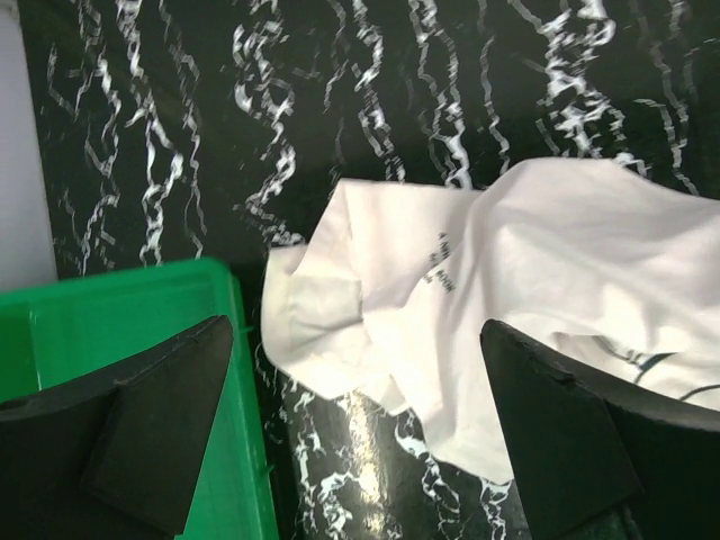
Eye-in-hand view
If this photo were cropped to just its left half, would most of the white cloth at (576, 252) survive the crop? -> no
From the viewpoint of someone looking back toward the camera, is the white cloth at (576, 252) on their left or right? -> left
